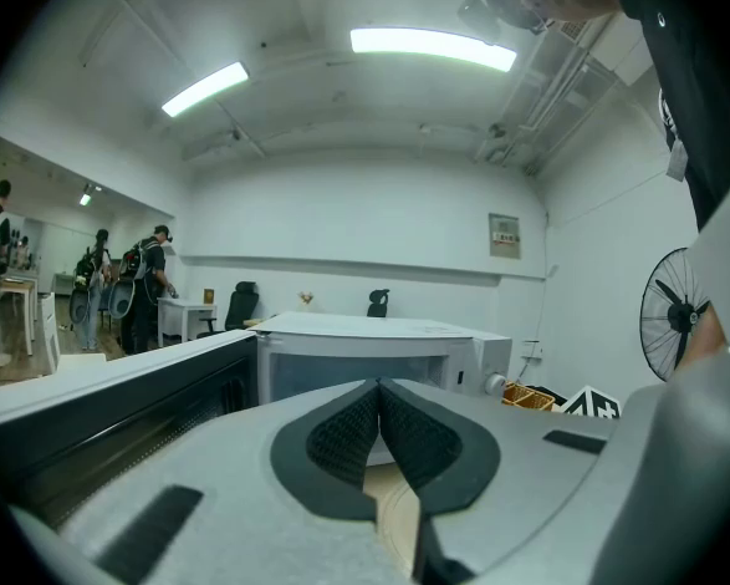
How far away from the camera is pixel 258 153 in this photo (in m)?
2.090

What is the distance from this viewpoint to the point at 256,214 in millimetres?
2231

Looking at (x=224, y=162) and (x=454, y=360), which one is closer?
(x=454, y=360)

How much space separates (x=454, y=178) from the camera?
77.62 inches

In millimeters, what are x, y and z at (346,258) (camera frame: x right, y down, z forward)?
(-212, -387, 2096)

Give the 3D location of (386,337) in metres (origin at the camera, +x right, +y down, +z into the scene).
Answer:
(0.029, 0.064, 0.257)

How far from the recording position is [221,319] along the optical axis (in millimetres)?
2338

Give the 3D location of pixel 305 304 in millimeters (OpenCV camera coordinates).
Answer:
(-682, 137, 2099)

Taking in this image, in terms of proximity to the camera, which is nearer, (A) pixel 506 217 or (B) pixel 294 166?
(A) pixel 506 217

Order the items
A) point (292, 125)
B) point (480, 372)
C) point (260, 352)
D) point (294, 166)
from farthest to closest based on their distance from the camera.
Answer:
point (294, 166) → point (292, 125) → point (480, 372) → point (260, 352)

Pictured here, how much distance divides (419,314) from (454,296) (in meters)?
0.455

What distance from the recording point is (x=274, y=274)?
226.0 centimetres

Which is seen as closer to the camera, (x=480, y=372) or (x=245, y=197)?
(x=480, y=372)

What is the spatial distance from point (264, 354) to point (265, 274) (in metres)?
2.377

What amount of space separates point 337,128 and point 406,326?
2505 mm

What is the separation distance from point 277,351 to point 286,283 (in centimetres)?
219.2

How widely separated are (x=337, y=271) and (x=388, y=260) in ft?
1.986

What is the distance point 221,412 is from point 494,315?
8.178 feet

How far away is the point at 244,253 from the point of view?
2.241m

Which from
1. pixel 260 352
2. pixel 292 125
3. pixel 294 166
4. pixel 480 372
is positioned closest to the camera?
pixel 260 352

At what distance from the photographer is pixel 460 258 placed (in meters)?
1.957

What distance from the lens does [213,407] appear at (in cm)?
13.4

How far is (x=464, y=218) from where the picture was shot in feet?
6.414
